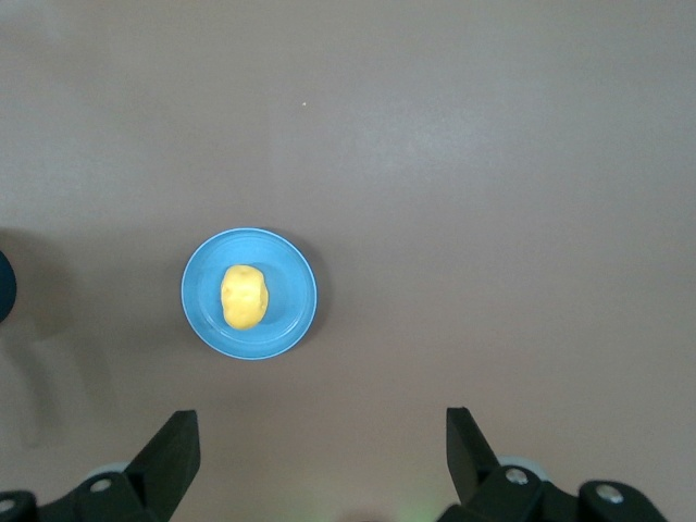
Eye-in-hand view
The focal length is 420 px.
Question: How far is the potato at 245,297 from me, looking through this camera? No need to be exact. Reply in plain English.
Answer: From the viewpoint of this photo, the potato at 245,297 is 23in away.

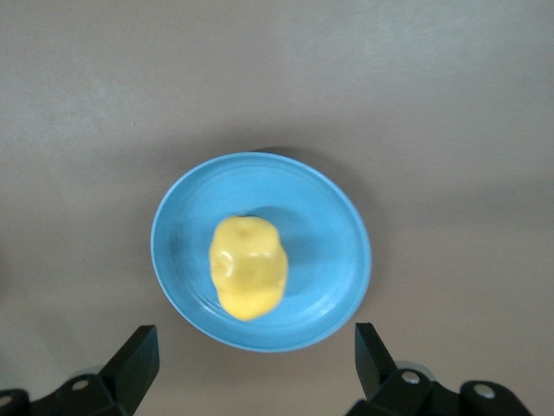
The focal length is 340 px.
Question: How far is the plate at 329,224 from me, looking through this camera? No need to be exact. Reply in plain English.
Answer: From the viewpoint of this photo, the plate at 329,224 is 12in away.

